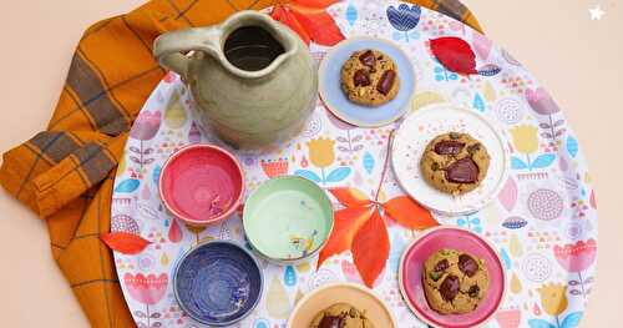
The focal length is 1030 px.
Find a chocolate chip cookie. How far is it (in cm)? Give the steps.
Location: (455, 162)
Edges: (420, 164), (489, 162)
Size in the image = √((489 - 420)² + (164 - 162)²) = 69 px
Real size ≈ 6.7 cm
Depth = focal length · real size / size in the image = 1030 · 6.7 / 69 = 100.0 cm
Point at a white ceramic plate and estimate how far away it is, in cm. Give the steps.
Location: (439, 126)
Edges: (396, 132), (504, 181)
Size in the image = √((504 - 396)² + (181 - 132)²) = 119 px
Real size ≈ 11.8 cm
Depth = focal length · real size / size in the image = 1030 · 11.8 / 119 = 102.1 cm
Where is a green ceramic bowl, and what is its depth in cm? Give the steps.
Location: (288, 220)
Edges: (247, 235), (330, 202)
Size in the image = √((330 - 247)² + (235 - 202)²) = 89 px
Real size ≈ 8.8 cm
Depth = focal length · real size / size in the image = 1030 · 8.8 / 89 = 101.8 cm
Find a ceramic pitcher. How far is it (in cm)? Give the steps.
Location: (244, 77)
Edges: (163, 34), (308, 114)
Size in the image = √((308 - 163)² + (114 - 34)²) = 166 px
Real size ≈ 14.9 cm
Depth = focal length · real size / size in the image = 1030 · 14.9 / 166 = 92.5 cm
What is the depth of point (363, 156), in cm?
104.1
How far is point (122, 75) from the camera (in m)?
1.096
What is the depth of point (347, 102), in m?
1.050
